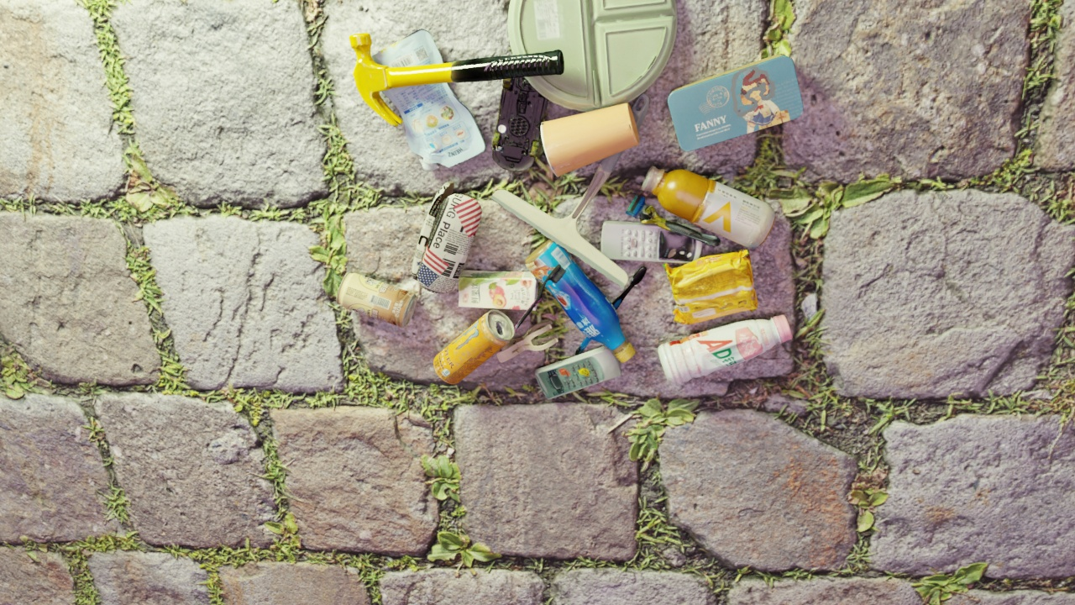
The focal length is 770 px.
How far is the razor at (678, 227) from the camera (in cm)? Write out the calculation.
Edge pixels: (633, 198), (716, 245)
True size across the view ≈ 14.0 cm
Size in the image = √((716 - 633)² + (245 - 198)²) = 95 px
Distance from the camera = focal length × true size / size in the image = 770 × 14.0 / 95 = 113.5 cm
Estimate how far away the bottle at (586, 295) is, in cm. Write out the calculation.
Edge pixels: (538, 249), (630, 358)
True size across the view ≈ 21.7 cm
Size in the image = √((630 - 538)² + (358 - 249)²) = 143 px
Distance from the camera = focal length × true size / size in the image = 770 × 21.7 / 143 = 116.8 cm
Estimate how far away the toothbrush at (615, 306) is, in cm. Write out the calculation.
Edge pixels: (646, 266), (577, 354)
True size across the view ≈ 17.5 cm
Size in the image = √((646 - 577)² + (354 - 266)²) = 112 px
Distance from the camera = focal length × true size / size in the image = 770 × 17.5 / 112 = 120.3 cm
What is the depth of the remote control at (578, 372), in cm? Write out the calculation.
Edge pixels: (540, 386), (616, 358)
True size across the view ≈ 13.2 cm
Size in the image = √((616 - 540)² + (386 - 358)²) = 81 px
Distance from the camera = focal length × true size / size in the image = 770 × 13.2 / 81 = 125.5 cm
